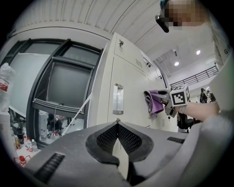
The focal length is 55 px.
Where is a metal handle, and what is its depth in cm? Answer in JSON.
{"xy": [118, 98], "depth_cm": 19.1}
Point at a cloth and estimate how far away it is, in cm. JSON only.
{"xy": [155, 102], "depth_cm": 27.2}
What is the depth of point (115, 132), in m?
0.094
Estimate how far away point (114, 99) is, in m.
0.182
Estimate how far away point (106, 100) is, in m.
0.167
